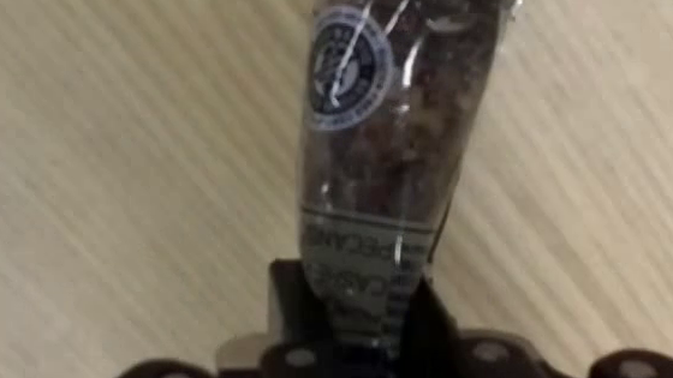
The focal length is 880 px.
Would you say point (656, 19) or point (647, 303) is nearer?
point (656, 19)

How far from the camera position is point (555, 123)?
0.730 ft

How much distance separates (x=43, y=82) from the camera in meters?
0.210

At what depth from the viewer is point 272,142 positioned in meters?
0.219

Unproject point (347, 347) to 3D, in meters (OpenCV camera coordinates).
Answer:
(0.002, 0.027, 0.151)

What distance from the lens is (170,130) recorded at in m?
0.216

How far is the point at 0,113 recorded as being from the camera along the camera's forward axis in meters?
0.211

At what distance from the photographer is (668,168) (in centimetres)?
22.8

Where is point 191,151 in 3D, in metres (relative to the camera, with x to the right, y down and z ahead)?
(-0.036, -0.009, 0.218)

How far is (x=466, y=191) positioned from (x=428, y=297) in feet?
0.262

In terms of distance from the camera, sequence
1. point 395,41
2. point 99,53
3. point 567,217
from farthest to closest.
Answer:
point 567,217 → point 99,53 → point 395,41

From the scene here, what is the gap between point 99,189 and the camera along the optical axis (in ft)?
0.719

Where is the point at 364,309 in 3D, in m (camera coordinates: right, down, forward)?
(0.004, 0.020, 0.150)

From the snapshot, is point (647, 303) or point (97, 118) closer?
point (97, 118)

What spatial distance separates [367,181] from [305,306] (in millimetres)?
23

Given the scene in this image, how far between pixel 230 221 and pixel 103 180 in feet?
0.112

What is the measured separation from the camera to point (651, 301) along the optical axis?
239 mm

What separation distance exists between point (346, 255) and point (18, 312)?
4.75 inches

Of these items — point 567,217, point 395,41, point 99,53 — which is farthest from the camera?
point 567,217

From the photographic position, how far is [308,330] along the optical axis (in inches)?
5.40
